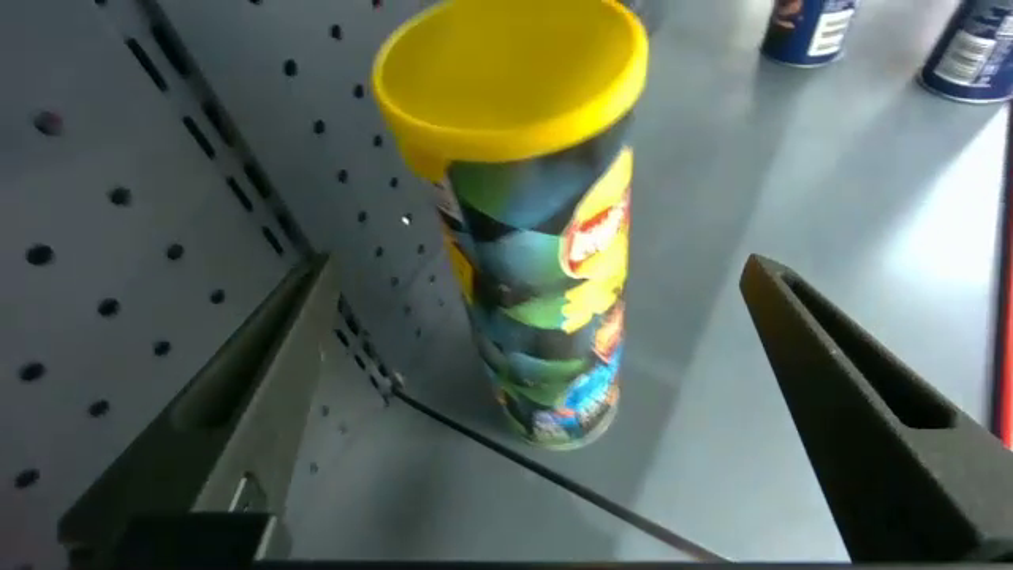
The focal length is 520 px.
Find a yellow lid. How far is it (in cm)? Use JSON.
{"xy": [508, 76], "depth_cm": 13.1}
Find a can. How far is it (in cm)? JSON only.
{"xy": [814, 40], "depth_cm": 42.7}
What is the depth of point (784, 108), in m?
0.423
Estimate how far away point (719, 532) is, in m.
0.244
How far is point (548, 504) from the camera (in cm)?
26.4
